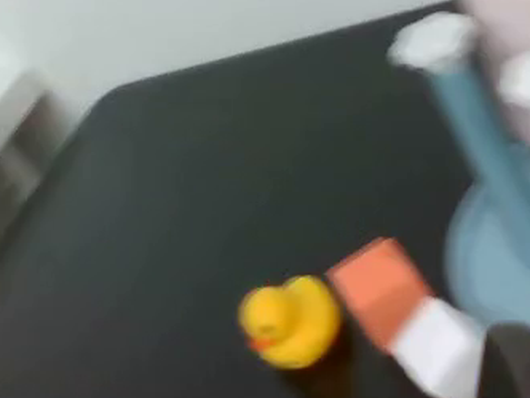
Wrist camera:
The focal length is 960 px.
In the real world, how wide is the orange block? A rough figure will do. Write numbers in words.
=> three centimetres
